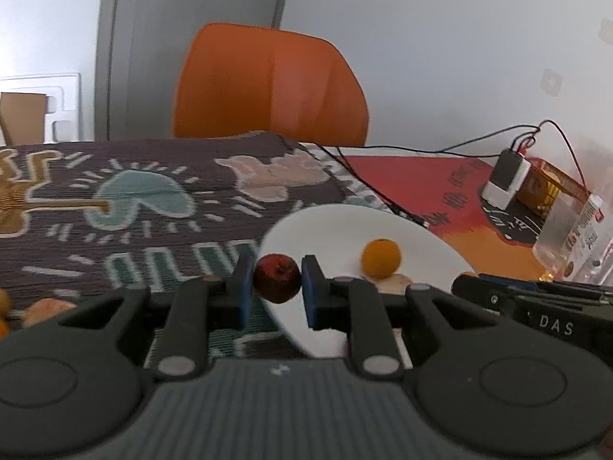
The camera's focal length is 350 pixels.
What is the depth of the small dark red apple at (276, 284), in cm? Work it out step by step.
Physical size ≈ 1.9 cm
Edges: (274, 303), (280, 254)
Size in the image = sqrt((280 - 274)^2 + (303 - 254)^2) = 49 px
Distance = focal length * physical size / size in the image = 350 * 1.9 / 49 = 13.6 cm
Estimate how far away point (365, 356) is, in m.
0.063
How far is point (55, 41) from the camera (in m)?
1.246
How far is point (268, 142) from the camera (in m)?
0.552
